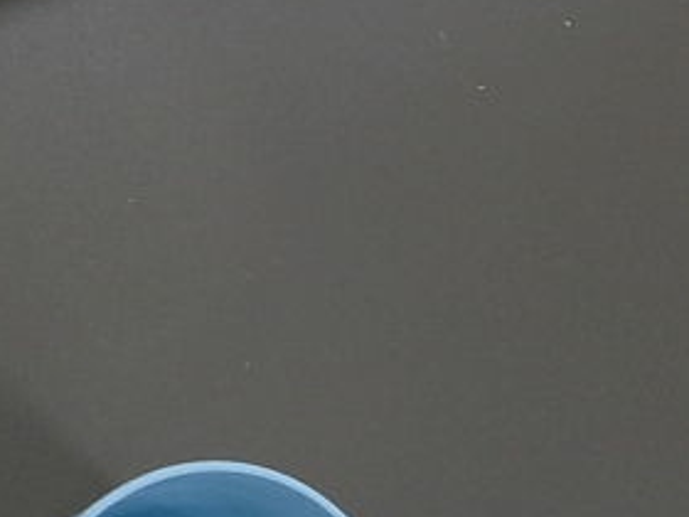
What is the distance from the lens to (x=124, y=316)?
0.939 feet

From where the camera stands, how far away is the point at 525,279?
34.1cm

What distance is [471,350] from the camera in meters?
0.328

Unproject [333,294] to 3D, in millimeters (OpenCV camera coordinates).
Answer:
(-3, 10, 313)

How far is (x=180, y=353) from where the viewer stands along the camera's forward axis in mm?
291

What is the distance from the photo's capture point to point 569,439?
0.336 meters

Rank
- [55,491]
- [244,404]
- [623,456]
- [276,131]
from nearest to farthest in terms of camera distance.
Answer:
1. [55,491]
2. [244,404]
3. [276,131]
4. [623,456]

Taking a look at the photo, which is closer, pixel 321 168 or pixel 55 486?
pixel 55 486

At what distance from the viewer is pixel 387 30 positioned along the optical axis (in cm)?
33.9

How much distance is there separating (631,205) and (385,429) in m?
0.113

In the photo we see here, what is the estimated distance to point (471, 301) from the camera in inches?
13.04

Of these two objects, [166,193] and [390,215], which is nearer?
[166,193]

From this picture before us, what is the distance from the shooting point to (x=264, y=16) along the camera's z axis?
1.058ft

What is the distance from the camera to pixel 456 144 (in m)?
0.341

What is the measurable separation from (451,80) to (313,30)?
46 millimetres

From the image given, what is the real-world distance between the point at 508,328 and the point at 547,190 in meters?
0.046

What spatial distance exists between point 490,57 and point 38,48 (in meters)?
0.139

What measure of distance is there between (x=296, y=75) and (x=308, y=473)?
11.0 cm

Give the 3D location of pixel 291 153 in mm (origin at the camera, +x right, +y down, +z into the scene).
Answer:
(-15, -29, 317)

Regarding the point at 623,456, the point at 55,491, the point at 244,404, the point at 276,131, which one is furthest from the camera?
the point at 623,456

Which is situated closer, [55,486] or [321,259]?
[55,486]

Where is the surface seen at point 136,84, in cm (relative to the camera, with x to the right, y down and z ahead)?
(-5.5, -4.6, 30.1)

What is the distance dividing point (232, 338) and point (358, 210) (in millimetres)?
53
